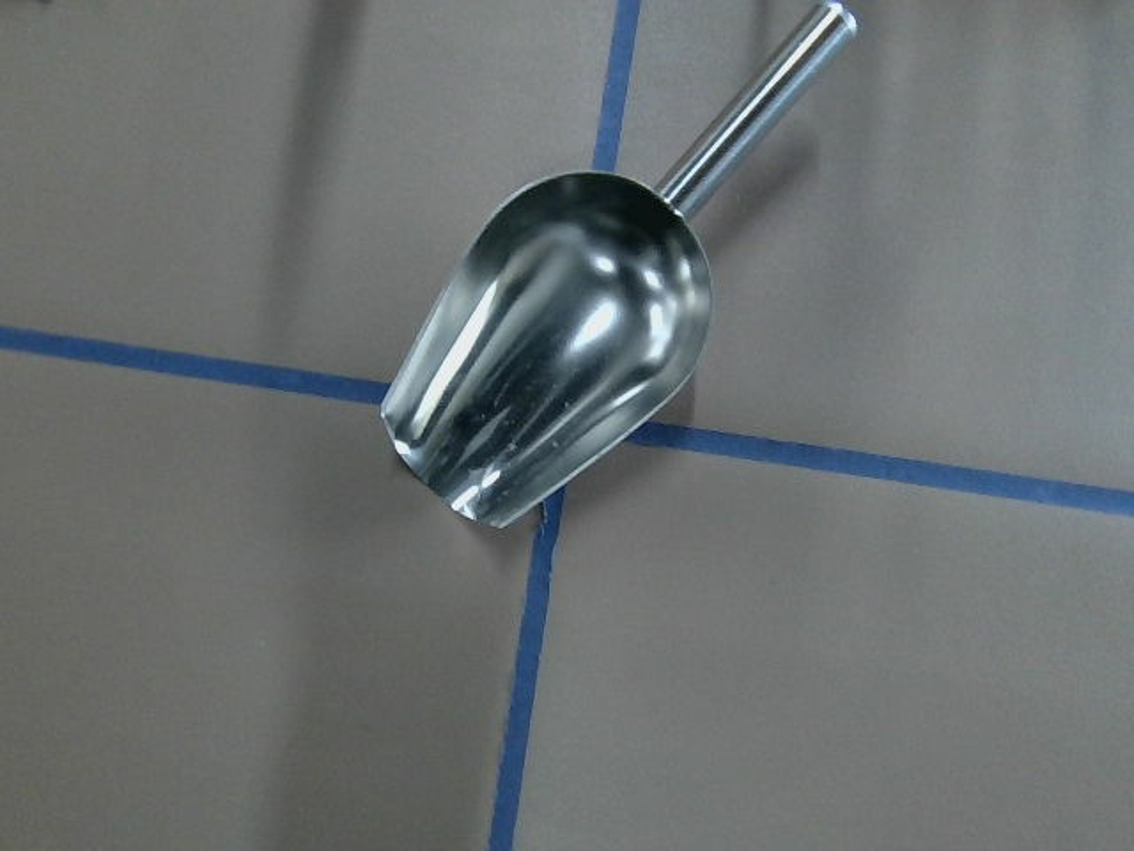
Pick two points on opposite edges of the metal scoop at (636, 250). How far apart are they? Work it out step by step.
True size ≈ 23.7 cm
Opposite edges: (415, 472), (854, 33)
Size in the image = √((854 - 415)² + (472 - 33)²) = 621 px
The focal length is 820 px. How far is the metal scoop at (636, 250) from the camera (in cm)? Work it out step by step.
Distance = focal length × true size / size in the image = 820 × 23.7 / 621 = 31.3 cm
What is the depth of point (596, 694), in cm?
33.6
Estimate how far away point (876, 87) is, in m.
0.350
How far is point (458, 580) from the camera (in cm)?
34.2
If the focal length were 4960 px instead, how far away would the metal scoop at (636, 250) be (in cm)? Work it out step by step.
Distance = focal length × true size / size in the image = 4960 × 23.7 / 621 = 189.3 cm
